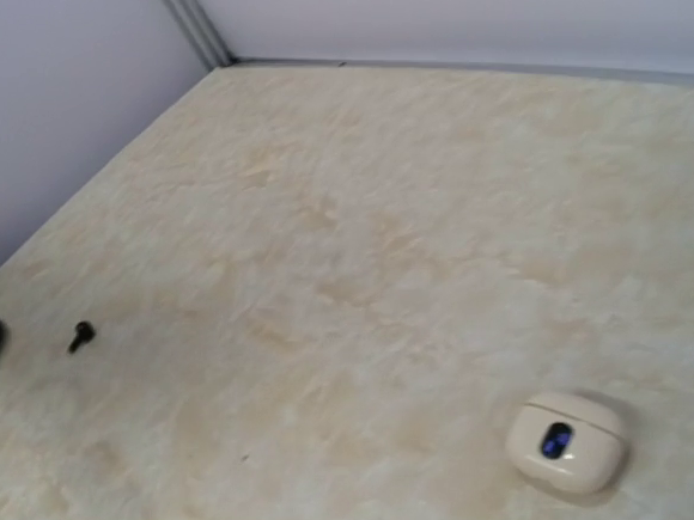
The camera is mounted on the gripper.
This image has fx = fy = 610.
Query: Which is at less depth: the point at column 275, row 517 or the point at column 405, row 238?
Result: the point at column 275, row 517
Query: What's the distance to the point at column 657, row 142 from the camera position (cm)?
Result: 40.0 centimetres
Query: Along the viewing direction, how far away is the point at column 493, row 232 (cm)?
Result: 40.8 centimetres
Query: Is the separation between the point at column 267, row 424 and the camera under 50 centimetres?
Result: yes
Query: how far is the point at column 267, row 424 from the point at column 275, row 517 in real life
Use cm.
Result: 6.5 centimetres
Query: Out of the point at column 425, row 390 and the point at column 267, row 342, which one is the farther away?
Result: the point at column 267, row 342
